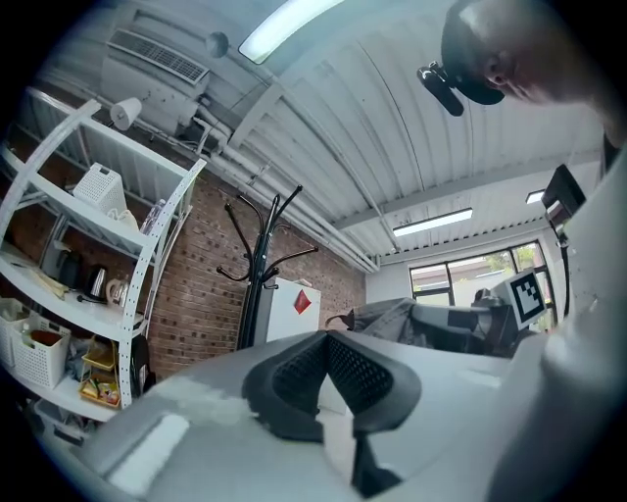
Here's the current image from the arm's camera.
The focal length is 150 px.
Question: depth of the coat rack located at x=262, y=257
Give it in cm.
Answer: 49

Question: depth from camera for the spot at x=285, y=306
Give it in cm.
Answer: 102

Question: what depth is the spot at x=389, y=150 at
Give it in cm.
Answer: 129

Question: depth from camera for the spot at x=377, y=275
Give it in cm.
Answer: 358

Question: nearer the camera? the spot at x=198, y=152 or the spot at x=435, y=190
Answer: spot at x=198, y=152

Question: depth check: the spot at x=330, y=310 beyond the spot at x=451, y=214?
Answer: yep

